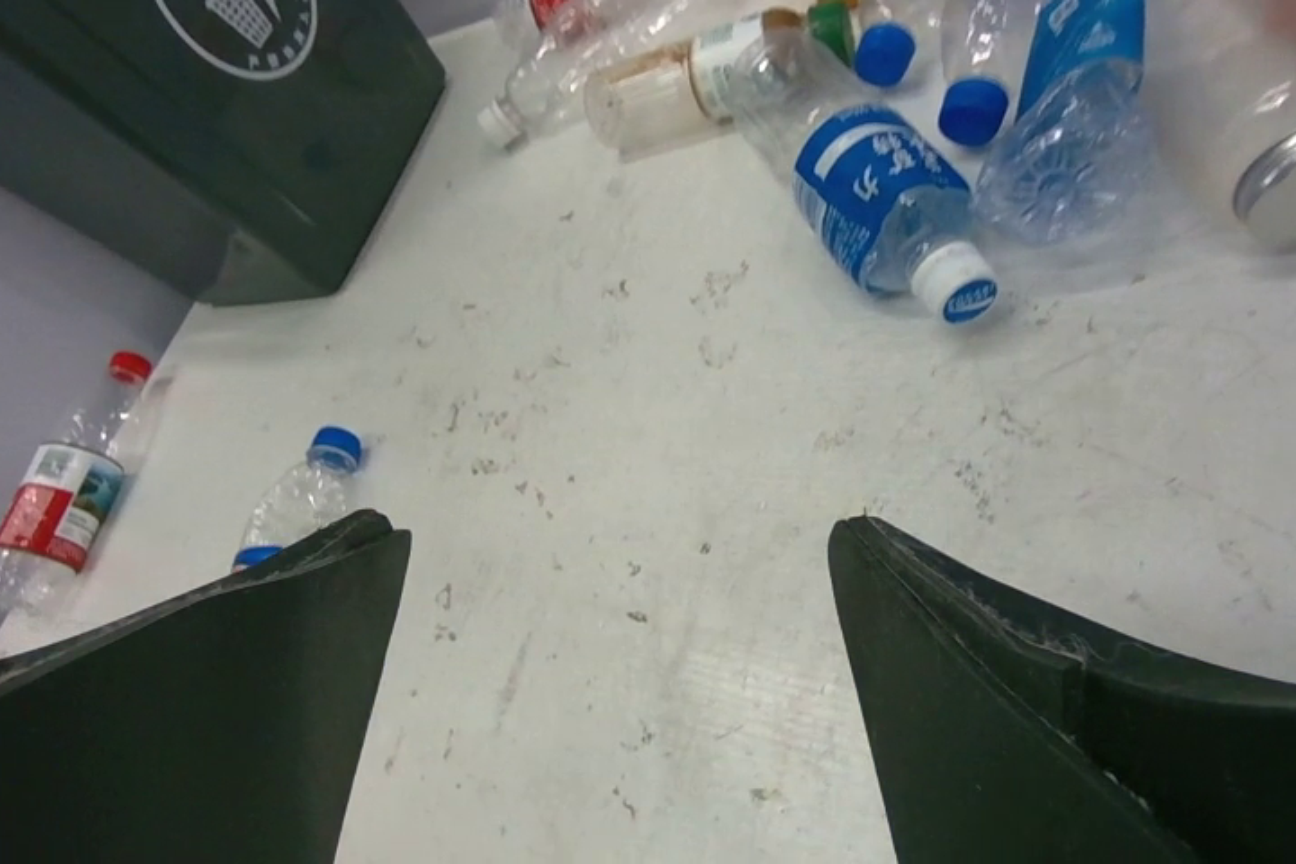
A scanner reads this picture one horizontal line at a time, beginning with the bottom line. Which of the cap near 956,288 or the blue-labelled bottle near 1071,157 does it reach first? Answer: the cap
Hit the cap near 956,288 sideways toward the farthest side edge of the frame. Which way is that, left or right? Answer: left
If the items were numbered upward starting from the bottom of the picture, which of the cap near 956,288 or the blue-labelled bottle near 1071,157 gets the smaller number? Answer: the cap
